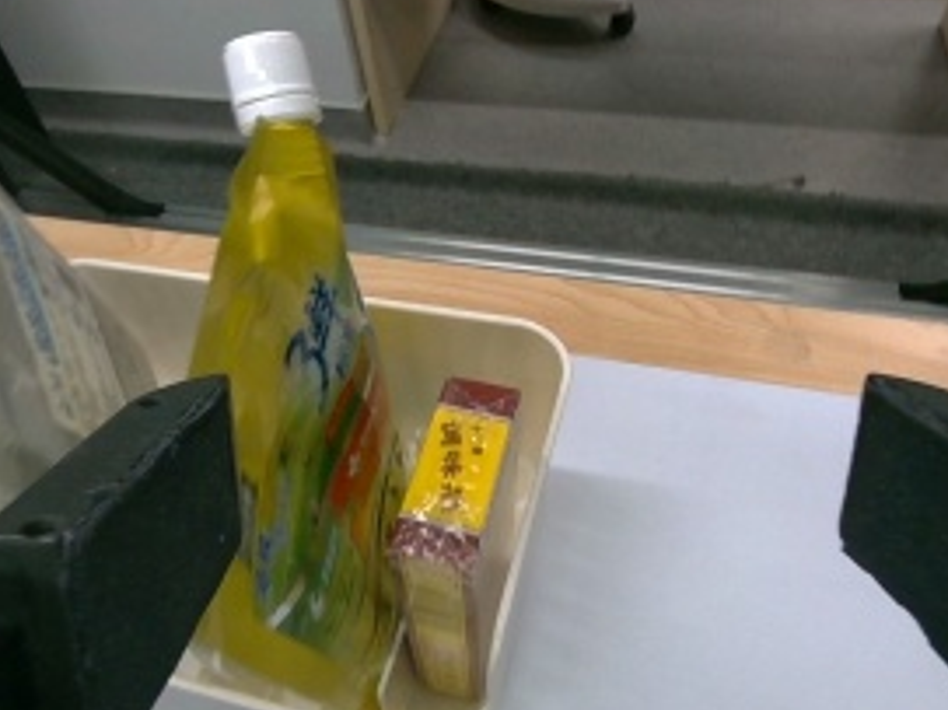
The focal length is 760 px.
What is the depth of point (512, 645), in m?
0.298
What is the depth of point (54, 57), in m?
1.560
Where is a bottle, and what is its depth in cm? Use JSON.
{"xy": [302, 617], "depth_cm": 19.5}
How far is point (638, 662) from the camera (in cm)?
29.0
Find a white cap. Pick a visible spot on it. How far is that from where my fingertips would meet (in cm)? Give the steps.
Where the fingertips would meet: pixel (538, 407), depth ≈ 11.2 cm
White cap: pixel (264, 61), depth ≈ 18.2 cm
Forward = object depth - fingertip depth = 18.2 - 11.2 = 7.0 cm
Right of the fingertips ≈ -6.0 cm
Down from the fingertips ≈ -7.9 cm
Straight-line distance = √(forward² + right² + down²) = √(7.0² + (-6.0)² + (-7.9)²) = 12.1 cm
